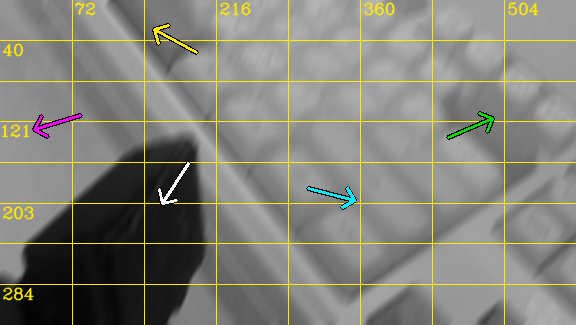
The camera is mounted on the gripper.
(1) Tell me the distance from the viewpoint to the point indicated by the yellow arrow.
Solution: 18.8 centimeters, roughly.
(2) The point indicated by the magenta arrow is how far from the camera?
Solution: About 18.5 centimeters from the camera.
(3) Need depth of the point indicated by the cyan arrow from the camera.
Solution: 16.3 centimeters or so.
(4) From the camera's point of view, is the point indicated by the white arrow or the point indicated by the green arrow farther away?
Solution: the point indicated by the green arrow
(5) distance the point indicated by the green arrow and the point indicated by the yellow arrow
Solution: Just about 12.0 centimeters.
